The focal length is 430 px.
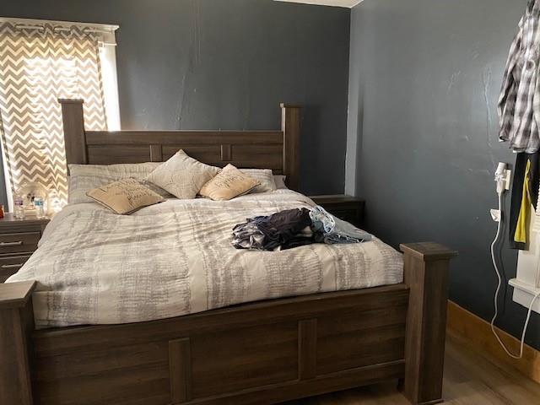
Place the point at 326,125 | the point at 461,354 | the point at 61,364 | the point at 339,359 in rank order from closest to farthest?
the point at 61,364, the point at 339,359, the point at 461,354, the point at 326,125

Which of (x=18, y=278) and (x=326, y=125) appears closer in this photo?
(x=18, y=278)

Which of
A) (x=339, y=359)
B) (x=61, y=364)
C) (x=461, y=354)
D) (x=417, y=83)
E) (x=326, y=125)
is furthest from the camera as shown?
(x=326, y=125)

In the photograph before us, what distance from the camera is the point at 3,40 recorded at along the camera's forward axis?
341 centimetres

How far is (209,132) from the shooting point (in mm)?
3811

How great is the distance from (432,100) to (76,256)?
251cm

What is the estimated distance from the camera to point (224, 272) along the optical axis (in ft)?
6.03

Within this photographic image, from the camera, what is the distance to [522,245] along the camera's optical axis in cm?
229

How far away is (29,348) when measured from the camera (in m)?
1.59

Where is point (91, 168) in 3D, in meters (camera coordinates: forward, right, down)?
(3.44, -1.44, -0.28)

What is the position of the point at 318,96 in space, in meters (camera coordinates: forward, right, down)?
(4.25, 0.48, -1.05)

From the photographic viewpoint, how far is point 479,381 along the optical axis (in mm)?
2293

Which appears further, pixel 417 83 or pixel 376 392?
pixel 417 83

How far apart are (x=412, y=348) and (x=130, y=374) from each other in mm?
1297

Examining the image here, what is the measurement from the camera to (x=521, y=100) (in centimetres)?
215

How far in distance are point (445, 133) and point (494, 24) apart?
727mm

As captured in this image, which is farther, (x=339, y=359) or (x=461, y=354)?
(x=461, y=354)

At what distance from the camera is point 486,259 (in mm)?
2605

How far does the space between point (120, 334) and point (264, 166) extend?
2.50m

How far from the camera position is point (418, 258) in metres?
1.98

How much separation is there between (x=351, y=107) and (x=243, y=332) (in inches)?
119

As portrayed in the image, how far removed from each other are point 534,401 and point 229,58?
3397mm

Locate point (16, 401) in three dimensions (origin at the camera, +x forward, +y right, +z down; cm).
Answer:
(156, -92, 72)
